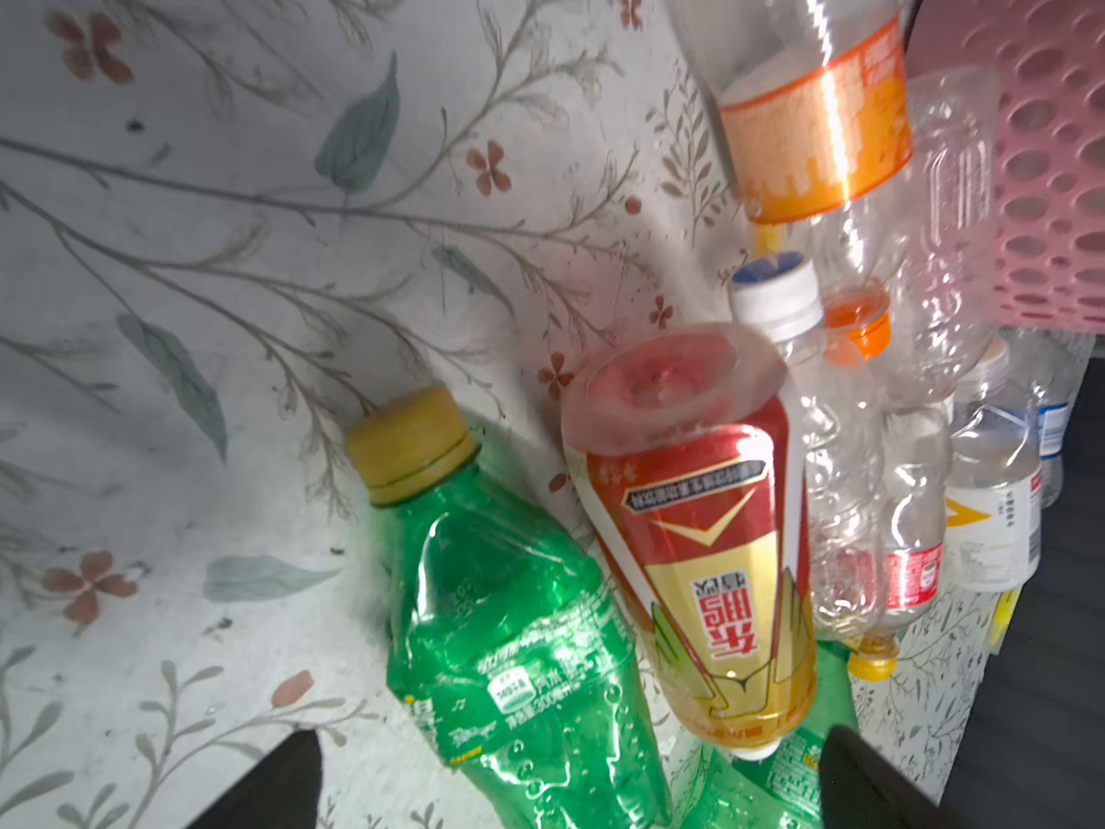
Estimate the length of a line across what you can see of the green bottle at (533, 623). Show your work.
Actual span ≈ 6.3 cm
Edges: (410, 713), (601, 574)
Span in the image = √((601 − 410)² + (713 − 574)²) = 236 px
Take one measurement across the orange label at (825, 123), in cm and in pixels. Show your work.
Actual span ≈ 4.1 cm
Edges: (802, 77), (862, 194)
Span in the image = √((862 − 802)² + (194 − 77)²) = 131 px
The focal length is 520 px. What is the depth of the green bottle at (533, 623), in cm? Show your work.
Depth = focal length × actual span ÷ span in the image = 520 × 6.3 ÷ 236 = 13.9 cm
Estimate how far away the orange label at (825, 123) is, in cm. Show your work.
Depth = focal length × actual span ÷ span in the image = 520 × 4.1 ÷ 131 = 16.3 cm
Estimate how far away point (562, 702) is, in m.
0.154
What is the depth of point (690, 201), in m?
0.204
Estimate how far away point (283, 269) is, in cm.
12.7
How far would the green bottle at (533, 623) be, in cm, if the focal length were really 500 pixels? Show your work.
Depth = focal length × actual span ÷ span in the image = 500 × 6.3 ÷ 236 = 13.3 cm
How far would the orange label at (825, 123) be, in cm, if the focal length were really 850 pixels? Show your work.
Depth = focal length × actual span ÷ span in the image = 850 × 4.1 ÷ 131 = 26.6 cm
